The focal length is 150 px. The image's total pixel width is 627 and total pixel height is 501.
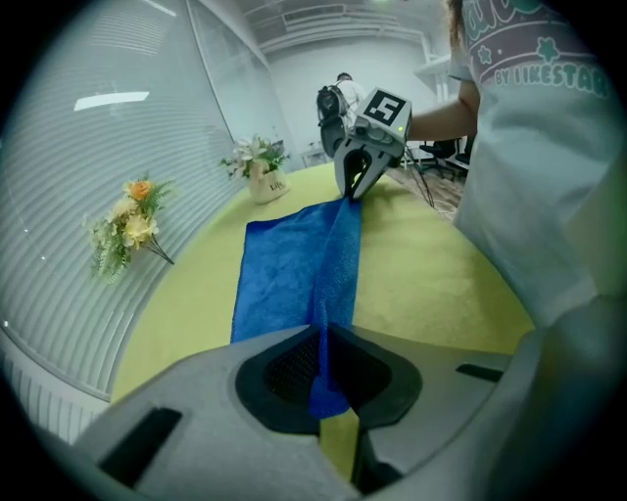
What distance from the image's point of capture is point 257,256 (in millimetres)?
216

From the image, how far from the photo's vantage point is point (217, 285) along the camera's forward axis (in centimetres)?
19.9

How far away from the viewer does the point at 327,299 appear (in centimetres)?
12.6

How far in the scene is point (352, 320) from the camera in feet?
0.392

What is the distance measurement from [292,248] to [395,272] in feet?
0.449

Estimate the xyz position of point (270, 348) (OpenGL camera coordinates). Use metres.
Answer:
(-0.025, -0.053, -0.069)

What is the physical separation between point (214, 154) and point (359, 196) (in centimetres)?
69.0

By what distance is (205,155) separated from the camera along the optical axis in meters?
0.460

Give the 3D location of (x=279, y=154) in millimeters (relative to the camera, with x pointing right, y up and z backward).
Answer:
(-108, 270, -364)

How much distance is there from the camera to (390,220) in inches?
8.09

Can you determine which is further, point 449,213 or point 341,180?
point 449,213

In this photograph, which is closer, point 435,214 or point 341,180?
point 435,214

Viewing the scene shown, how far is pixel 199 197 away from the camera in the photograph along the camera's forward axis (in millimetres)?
436

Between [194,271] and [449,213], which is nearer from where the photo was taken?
[194,271]

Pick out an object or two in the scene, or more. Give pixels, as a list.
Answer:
- blinds (109, 146)

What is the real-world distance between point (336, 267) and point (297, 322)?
2.59 inches

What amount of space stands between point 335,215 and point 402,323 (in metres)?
0.182

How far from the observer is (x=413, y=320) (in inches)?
4.08
